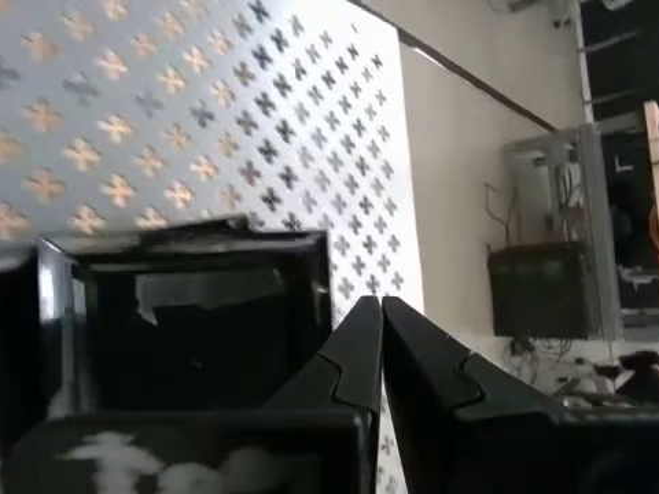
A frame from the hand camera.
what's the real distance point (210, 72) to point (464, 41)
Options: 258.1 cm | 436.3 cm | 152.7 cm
258.1 cm
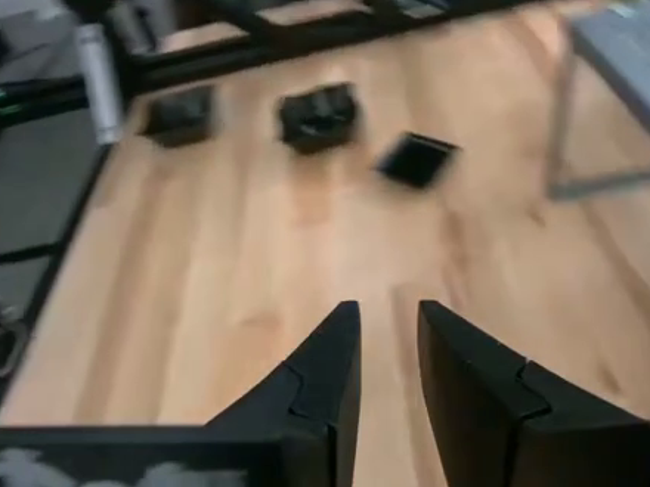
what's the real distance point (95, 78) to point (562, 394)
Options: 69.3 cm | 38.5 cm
69.3 cm
